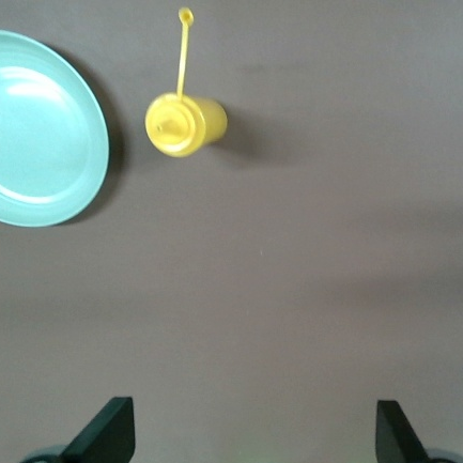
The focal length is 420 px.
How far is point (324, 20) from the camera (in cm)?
42.4
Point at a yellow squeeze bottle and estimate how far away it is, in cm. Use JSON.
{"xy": [187, 123], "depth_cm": 31.9}
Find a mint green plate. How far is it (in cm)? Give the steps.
Location: (18, 126)
Edge pixels: (25, 36), (25, 226)
Size in pixels = 226 - 36 = 190 px
Actual size ≈ 19.7 cm
Depth = focal length × actual size / size in pixels = 420 × 19.7 / 190 = 43.5 cm
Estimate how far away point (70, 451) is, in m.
0.114
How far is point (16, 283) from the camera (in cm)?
52.0
